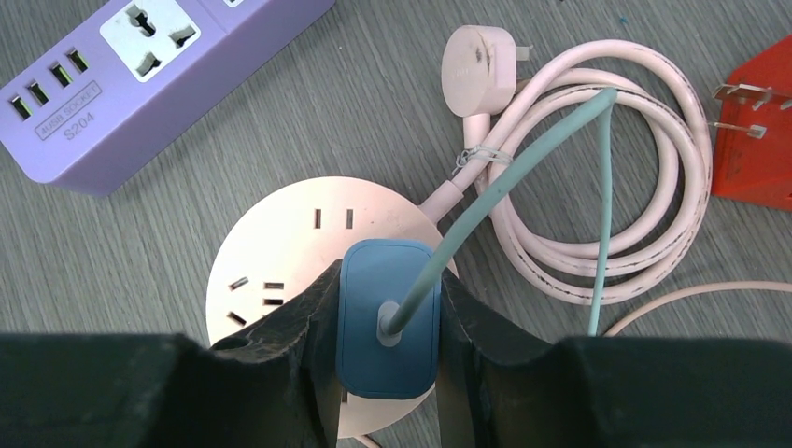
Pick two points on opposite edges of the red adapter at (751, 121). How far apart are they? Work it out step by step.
Physical span ≈ 6.0 cm
Endpoints: (751, 60), (751, 202)
Span in pixels = 202 − 60 = 142 px
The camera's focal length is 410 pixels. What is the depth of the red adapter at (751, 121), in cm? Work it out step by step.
Distance from the camera = focal length × physical span / span in pixels = 410 × 6.0 / 142 = 17.3 cm
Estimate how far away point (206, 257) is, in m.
0.19
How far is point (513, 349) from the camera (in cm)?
7.2
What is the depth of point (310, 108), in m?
0.20
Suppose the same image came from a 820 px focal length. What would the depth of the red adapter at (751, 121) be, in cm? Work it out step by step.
Distance from the camera = focal length × physical span / span in pixels = 820 × 6.0 / 142 = 34.6 cm
